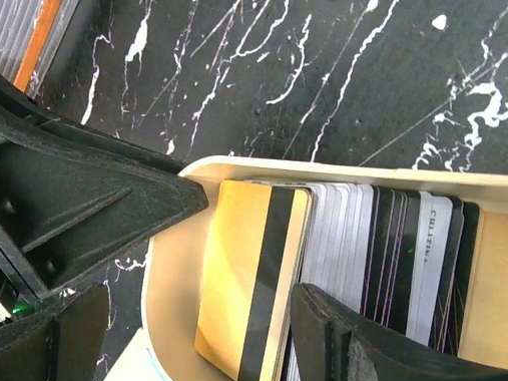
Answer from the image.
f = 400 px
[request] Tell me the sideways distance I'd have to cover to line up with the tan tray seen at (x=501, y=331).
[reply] right 10 centimetres
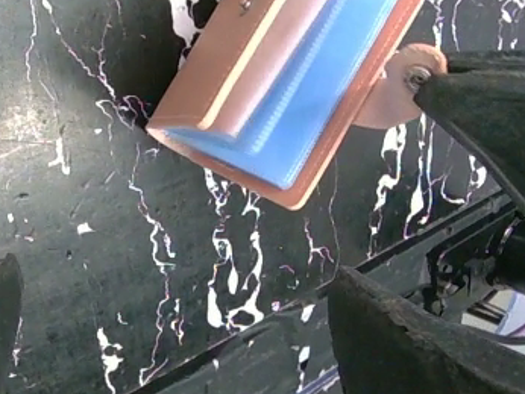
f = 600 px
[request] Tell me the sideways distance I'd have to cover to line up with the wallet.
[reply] right 4 centimetres
